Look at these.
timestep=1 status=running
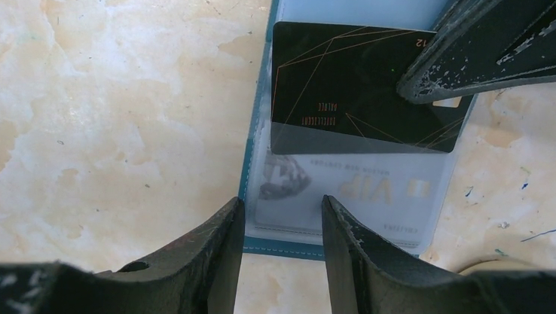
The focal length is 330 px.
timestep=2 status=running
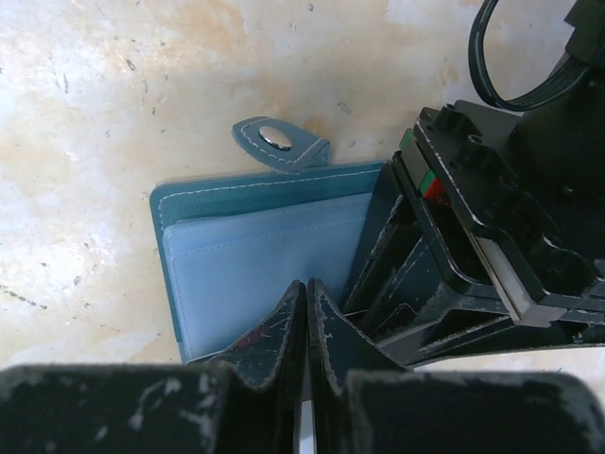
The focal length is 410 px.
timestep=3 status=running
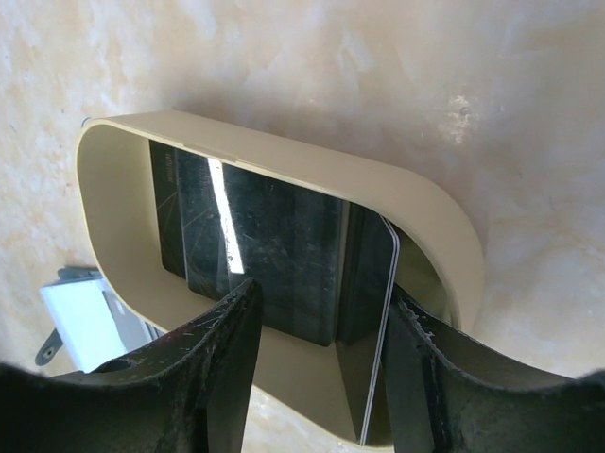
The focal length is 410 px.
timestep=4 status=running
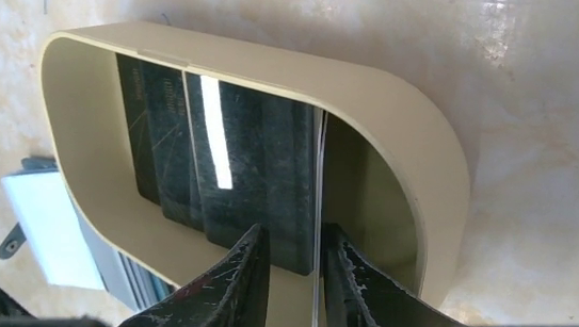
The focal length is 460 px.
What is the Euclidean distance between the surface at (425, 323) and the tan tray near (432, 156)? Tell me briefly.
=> Approximately 55 mm.
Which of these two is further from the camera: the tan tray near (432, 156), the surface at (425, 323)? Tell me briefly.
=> The tan tray near (432, 156) is the more distant one.
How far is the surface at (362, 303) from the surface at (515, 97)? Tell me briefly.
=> That's roughly 79 mm.
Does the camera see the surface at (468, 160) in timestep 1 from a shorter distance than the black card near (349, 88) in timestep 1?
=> nope
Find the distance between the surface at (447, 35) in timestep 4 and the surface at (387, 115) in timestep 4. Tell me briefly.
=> I'd say 37 mm.
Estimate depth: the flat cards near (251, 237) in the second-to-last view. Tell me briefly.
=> Approximately 182 mm.
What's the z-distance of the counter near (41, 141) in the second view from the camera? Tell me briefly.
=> Depth: 128 mm.
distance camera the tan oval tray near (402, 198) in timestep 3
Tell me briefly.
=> 115 mm, roughly.
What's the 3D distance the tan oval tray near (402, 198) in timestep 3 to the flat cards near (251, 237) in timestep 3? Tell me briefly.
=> I get 85 mm.
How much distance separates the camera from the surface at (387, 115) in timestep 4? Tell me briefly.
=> Its depth is about 115 mm.
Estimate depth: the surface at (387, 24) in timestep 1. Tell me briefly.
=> 130 mm.
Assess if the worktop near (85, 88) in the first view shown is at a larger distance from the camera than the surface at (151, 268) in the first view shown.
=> yep
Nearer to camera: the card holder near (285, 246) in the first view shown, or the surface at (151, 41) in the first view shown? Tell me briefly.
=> Pretty sure it's the surface at (151, 41) in the first view shown.
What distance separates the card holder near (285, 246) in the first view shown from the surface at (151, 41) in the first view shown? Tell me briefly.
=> Best guess: 109 mm.
